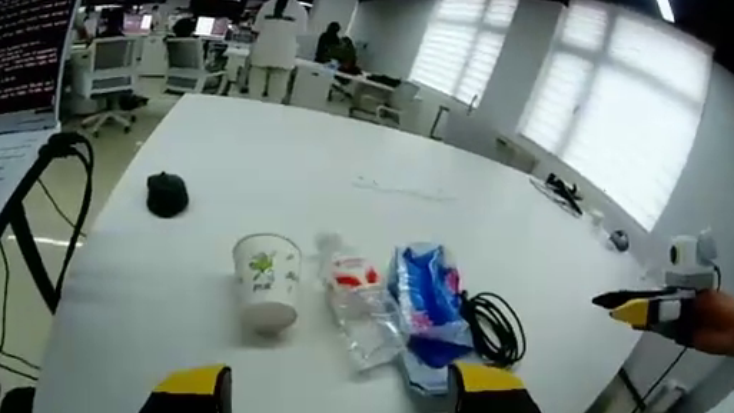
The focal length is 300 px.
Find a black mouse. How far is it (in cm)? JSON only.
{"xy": [168, 197], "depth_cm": 36.7}
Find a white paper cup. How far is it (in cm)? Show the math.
Pixel: (266, 257)
Endpoints: (267, 233), (267, 333)
Span in the image = 333 - 233 = 100 px
True span ≈ 9.9 cm
Depth = focal length × true span / span in the image = 300 × 9.9 / 100 = 29.7 cm
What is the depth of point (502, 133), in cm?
284.2
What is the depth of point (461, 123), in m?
2.152
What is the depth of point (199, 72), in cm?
216.9
